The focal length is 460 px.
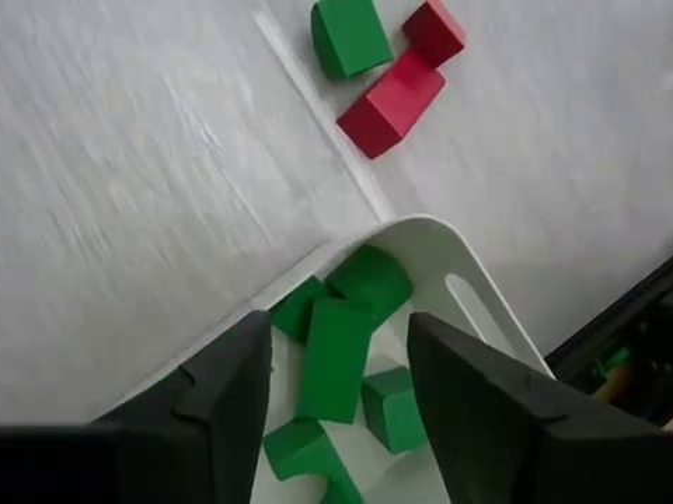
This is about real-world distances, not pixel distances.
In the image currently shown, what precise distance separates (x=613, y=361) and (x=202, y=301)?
244 millimetres

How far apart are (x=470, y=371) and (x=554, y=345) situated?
0.786 feet

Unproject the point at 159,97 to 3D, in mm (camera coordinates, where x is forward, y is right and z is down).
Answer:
(220, -88, -77)

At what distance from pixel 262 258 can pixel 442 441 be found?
15.7 cm

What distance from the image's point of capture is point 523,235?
0.930ft

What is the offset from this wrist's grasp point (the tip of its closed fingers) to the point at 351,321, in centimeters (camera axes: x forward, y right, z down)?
(10.8, 0.4, 1.4)

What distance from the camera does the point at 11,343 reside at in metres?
0.204

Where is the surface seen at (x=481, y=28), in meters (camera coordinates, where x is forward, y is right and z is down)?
(0.271, 0.084, -0.130)

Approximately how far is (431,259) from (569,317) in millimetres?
139

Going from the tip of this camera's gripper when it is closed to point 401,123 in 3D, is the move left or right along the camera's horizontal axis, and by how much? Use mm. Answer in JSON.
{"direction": "right", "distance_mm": 30}

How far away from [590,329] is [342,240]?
16.9 cm

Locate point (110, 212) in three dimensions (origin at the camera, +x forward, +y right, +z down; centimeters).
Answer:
(21.5, -11.0, -2.0)

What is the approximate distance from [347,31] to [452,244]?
118mm

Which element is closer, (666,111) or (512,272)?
(512,272)

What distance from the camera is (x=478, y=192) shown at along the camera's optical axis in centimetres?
27.4

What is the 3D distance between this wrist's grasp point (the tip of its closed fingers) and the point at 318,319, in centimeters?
10.7

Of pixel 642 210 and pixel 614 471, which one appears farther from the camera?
pixel 642 210

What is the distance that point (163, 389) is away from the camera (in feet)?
0.215

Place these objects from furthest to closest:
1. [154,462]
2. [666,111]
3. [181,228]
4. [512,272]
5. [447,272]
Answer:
[666,111], [512,272], [181,228], [447,272], [154,462]

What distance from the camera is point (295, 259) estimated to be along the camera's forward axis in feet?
0.797

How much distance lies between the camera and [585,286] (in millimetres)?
297

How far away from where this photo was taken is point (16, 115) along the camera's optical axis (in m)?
0.201

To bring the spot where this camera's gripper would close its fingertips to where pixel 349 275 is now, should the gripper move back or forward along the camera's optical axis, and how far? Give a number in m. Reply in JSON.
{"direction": "forward", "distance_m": 0.127}

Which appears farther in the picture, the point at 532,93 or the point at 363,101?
the point at 532,93

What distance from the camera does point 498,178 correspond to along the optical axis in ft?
0.910

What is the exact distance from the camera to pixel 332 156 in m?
0.247

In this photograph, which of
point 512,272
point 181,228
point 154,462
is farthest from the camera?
point 512,272
